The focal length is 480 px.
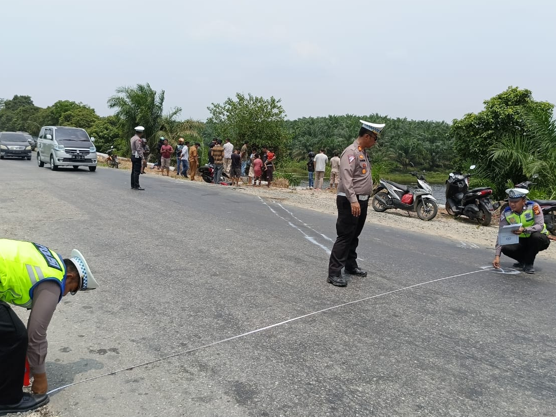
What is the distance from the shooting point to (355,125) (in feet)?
182

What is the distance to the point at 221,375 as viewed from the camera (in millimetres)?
3422

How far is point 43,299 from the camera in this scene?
288 cm

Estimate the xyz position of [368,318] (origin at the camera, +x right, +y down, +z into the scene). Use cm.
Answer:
(87, 106, 463)

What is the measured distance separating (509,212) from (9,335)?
6.44 metres

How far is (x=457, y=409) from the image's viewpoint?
3.10 metres

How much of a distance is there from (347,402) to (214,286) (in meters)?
2.61

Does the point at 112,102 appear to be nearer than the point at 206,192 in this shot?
No

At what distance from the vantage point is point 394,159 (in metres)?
49.8

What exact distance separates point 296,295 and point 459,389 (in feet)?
7.21

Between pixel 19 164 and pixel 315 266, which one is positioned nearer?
pixel 315 266

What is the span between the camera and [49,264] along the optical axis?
2.93 metres

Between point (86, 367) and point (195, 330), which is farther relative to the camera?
point (195, 330)

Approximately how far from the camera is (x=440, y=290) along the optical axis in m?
5.65

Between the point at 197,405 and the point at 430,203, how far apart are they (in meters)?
10.9

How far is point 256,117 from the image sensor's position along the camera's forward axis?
2575cm

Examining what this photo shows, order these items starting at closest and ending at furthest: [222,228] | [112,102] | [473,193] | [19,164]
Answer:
[222,228] < [473,193] < [19,164] < [112,102]

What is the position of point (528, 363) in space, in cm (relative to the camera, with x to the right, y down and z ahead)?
(200, 124, 380)

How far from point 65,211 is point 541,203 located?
10024mm

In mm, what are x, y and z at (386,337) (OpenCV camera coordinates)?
(947, 1126, 4174)

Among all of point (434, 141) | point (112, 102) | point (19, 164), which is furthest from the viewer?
point (434, 141)

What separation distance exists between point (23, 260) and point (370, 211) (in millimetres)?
12153

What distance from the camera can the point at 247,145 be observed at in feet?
83.5
